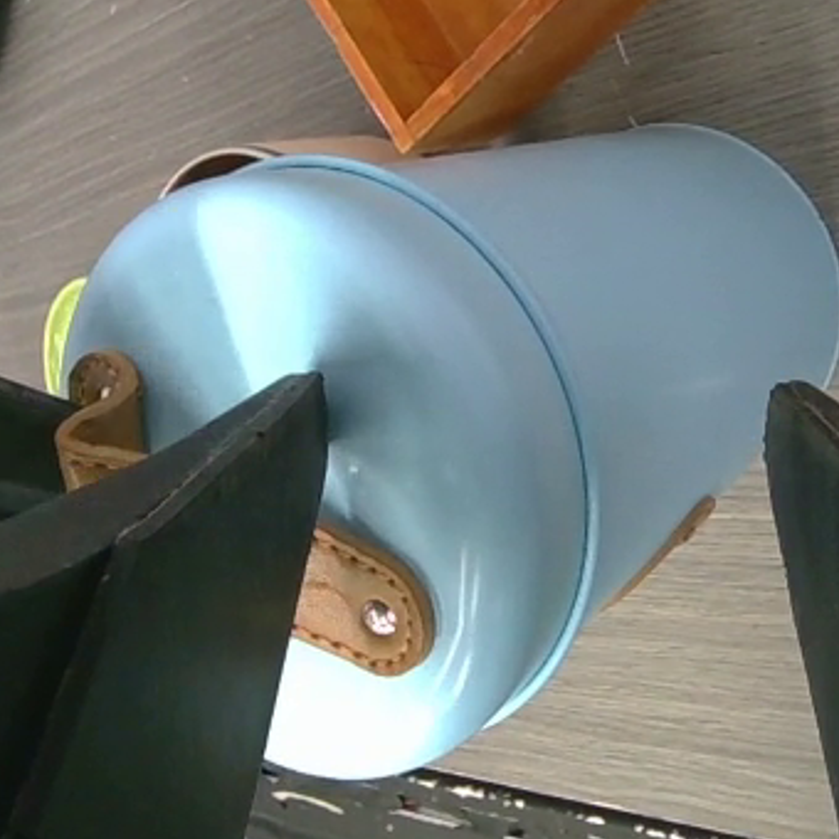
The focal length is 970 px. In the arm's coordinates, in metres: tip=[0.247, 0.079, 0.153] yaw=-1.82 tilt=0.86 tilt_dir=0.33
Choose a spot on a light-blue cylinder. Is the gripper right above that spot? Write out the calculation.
Light-blue cylinder: pixel (697, 272)
Spot straight below the gripper: (545, 398)
Gap right in the image ≈ -0.003 m
Gap up in the image ≈ 0.009 m
Image right, in the arm's axes = (cos(yaw), sin(yaw)) = (cos(-1.82), sin(-1.82)) = (-0.247, -0.969)
Image up, in the arm's axes = (-sin(yaw), cos(yaw)) = (0.969, -0.247)
Move = gap right * image right + gap up * image up = -0.003 * (-0.247, -0.969) + 0.009 * (0.969, -0.247) = (0.009, 0.001) m
New position = tip + move = (0.247, 0.079) + (0.009, 0.001) = (0.256, 0.080) m
Length of the move = sqrt(0.009^2 + 0.001^2) = 0.009 m
Lined up (within 0.02 m)? 0.009 < 0.02, so yes
